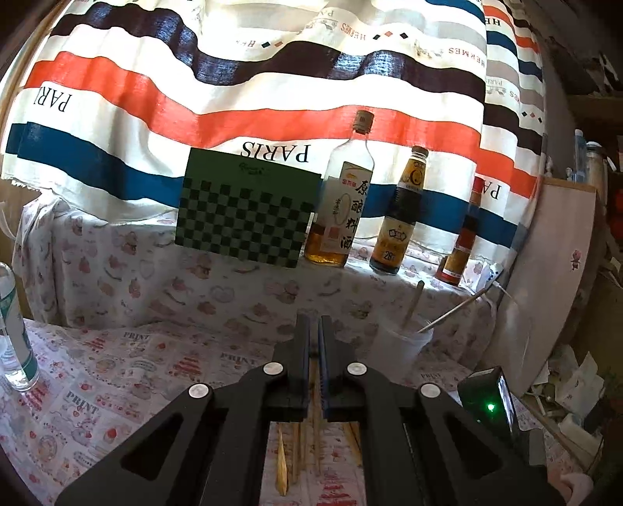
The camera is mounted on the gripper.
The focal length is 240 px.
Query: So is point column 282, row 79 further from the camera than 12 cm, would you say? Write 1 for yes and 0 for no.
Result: 1
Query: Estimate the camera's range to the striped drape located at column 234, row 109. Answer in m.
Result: 0.303
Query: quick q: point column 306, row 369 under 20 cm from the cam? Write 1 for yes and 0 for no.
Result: 1
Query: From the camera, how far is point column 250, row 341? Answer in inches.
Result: 14.6
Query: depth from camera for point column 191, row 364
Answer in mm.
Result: 276
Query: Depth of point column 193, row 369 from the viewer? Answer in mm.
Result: 269
